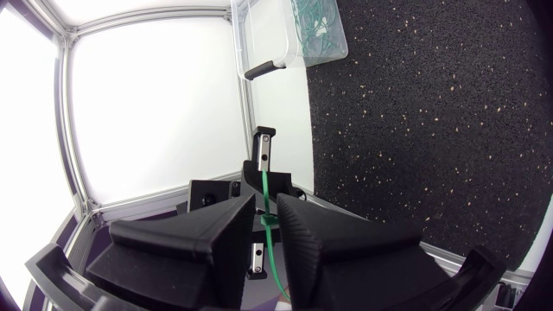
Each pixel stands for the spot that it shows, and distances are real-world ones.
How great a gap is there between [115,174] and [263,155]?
0.696 meters

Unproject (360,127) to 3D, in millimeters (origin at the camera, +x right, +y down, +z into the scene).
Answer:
(189, -38, 371)

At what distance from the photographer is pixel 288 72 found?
55.4cm

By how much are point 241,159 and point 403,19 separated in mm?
765

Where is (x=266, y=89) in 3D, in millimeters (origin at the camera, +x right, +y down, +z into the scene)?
(-6, -200, 679)

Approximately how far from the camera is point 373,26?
0.277 metres

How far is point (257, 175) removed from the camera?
0.597 ft

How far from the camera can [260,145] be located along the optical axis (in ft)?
0.667

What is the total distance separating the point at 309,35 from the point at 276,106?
1.197 ft

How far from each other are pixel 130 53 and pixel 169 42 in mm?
161

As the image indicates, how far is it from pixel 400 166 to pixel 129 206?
33.30 inches

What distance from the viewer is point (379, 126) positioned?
330 millimetres

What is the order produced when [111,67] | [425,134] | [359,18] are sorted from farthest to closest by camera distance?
[111,67]
[359,18]
[425,134]

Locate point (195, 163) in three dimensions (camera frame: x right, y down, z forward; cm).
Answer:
(-28.9, 7.2, 74.5)

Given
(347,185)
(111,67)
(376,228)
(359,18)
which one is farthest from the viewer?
(111,67)

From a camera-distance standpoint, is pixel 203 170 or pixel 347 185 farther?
pixel 203 170

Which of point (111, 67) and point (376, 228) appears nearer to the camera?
point (376, 228)

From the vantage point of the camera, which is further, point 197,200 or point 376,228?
point 197,200

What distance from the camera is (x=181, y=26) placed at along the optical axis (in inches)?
24.48

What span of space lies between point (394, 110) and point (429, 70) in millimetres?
101

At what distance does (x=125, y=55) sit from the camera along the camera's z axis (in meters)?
0.532

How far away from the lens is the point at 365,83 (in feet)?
1.101

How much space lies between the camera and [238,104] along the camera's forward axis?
2.634 feet
